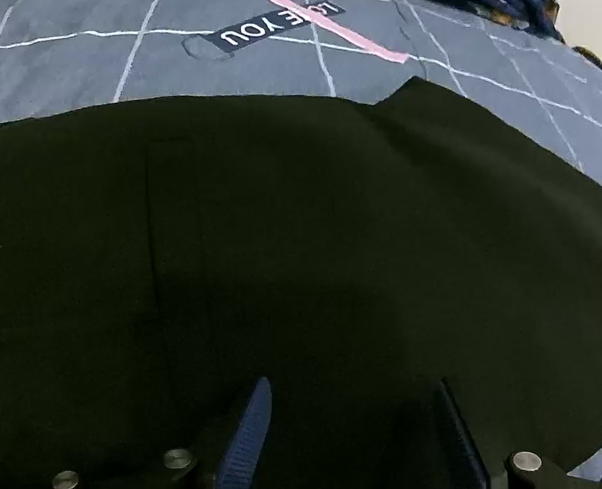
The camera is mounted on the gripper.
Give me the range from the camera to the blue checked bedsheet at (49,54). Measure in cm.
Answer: 20 centimeters.
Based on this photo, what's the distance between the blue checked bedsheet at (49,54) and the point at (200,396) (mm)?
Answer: Around 238 millimeters.
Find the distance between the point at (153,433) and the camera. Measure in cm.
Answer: The depth is 10 centimeters.
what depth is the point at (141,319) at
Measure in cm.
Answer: Approximately 11 centimeters.
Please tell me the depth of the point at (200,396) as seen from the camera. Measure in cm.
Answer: The point at (200,396) sits about 11 centimeters away.
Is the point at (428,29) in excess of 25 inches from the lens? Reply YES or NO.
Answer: NO
